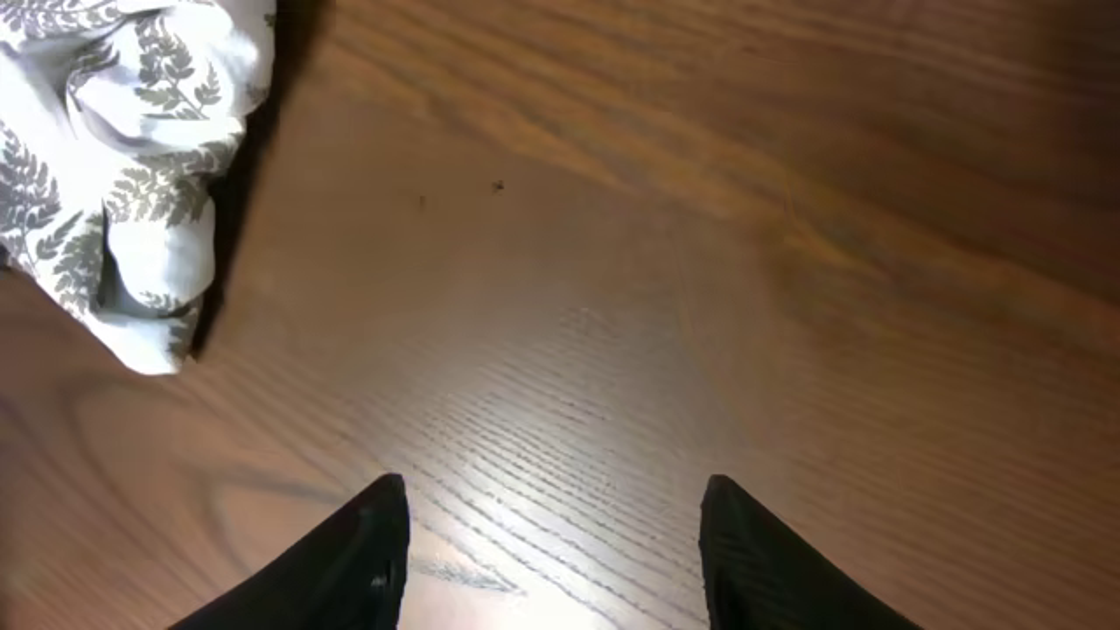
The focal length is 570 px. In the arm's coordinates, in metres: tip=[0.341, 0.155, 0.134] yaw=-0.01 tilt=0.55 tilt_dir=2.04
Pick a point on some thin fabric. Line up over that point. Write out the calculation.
Thin fabric: pixel (133, 76)
Spot straight below the gripper: (652, 415)
Offset right in the image ≈ -0.236 m
Offset up in the image ≈ 0.155 m
Image right, in the arm's axes = (cos(yaw), sin(yaw)) = (cos(-0.01), sin(-0.01)) = (1.000, -0.010)
Image up, in the arm's axes = (-sin(yaw), cos(yaw)) = (0.010, 1.000)
Move = offset right × image right + offset up × image up = -0.236 × (1.000, -0.010) + 0.155 × (0.010, 1.000) = (-0.234, 0.157) m
Target = tip + move = (0.341, 0.155) + (-0.234, 0.157) = (0.107, 0.312) m
Distance to move = √((-0.234)² + 0.157²) = 0.282 m
Lined up before moving (within 0.02 m)? 0.282 ≥ 0.02, so no
